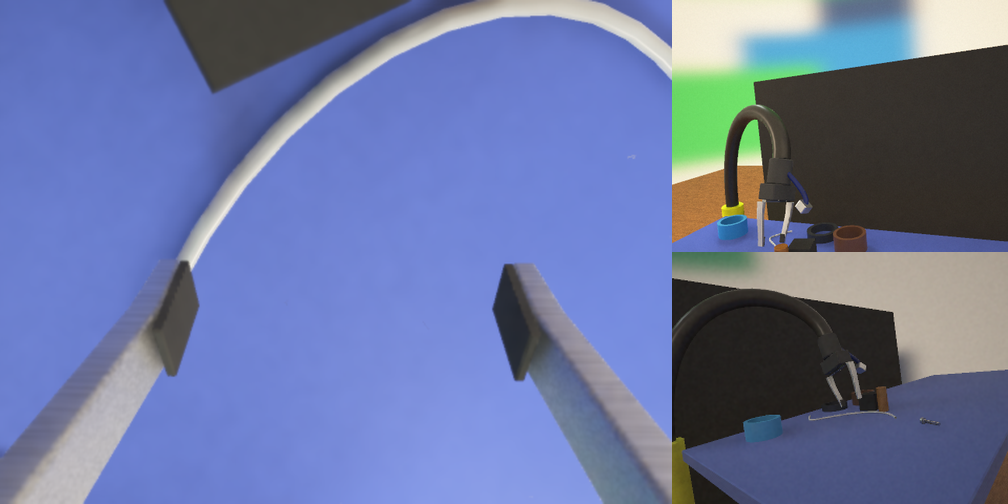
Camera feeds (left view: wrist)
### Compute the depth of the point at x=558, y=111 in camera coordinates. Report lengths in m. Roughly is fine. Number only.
0.17

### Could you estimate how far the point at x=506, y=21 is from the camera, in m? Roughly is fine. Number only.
0.15

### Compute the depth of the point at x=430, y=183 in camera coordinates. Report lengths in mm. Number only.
175

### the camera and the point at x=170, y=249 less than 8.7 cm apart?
No

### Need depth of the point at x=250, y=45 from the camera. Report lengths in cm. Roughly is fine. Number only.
8

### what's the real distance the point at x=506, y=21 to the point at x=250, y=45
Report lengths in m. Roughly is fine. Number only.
0.10

